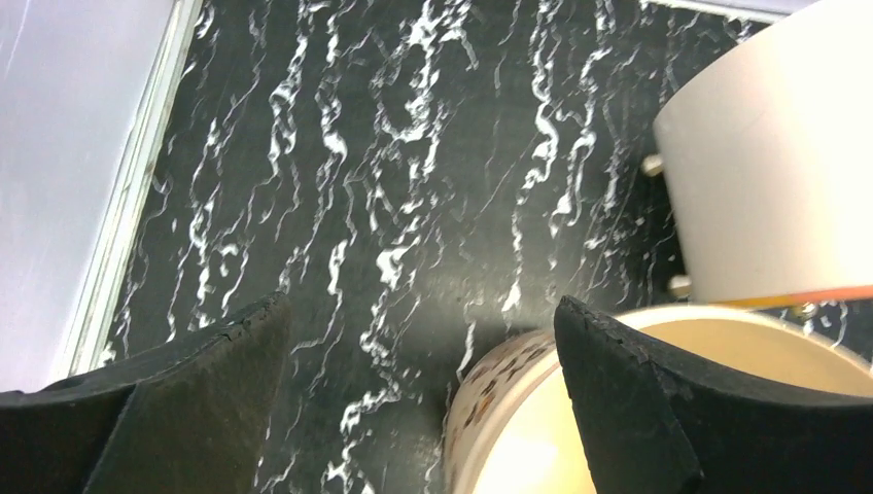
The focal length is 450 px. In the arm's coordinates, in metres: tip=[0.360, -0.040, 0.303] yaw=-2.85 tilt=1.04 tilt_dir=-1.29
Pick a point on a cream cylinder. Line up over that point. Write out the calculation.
Cream cylinder: at (772, 185)
Going straight down, the gripper lands at: (416, 317)
Gap right in the picture ~ 0.219 m
Gap up in the picture ~ 0.078 m
Picture right, in the arm's axes = (cos(yaw), sin(yaw)) = (cos(-2.85), sin(-2.85)) = (-0.958, -0.287)
Picture up, in the arm's axes = (-sin(yaw), cos(yaw)) = (0.287, -0.958)
Move = gap right * picture right + gap up * picture up = 0.219 * (-0.958, -0.287) + 0.078 * (0.287, -0.958) = (-0.187, -0.138) m
Goal = tip + move = (0.360, -0.040) + (-0.187, -0.138) = (0.173, -0.178) m
Length of the move = sqrt((-0.187)**2 + (-0.138)**2) = 0.232 m
Lined up before moving (within 0.02 m)? 0.232 >= 0.02, so no
